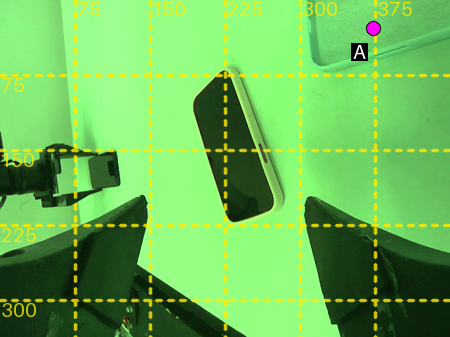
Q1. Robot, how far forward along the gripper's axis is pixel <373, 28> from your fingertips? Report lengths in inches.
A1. 4.1 inches from the fingertips.

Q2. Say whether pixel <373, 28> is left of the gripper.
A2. No.

